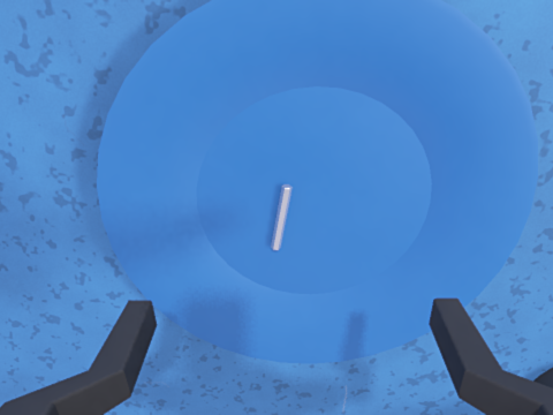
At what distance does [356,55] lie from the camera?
0.166m

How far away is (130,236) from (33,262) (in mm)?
65

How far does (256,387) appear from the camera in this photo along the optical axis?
0.275 m

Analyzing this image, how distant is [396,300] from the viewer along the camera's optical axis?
0.226m

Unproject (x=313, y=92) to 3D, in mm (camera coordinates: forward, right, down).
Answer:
(179, 15, -48)

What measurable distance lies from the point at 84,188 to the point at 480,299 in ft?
0.708

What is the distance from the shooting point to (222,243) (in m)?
0.215

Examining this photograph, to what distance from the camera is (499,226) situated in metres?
0.200

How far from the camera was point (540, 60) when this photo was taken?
17.7 centimetres

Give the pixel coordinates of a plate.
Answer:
[356, 152]

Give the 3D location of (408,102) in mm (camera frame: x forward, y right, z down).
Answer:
(178, 54, -43)

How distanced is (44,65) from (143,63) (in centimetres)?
4.7

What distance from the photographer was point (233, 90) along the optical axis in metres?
0.174

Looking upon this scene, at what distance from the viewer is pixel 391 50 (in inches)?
6.45
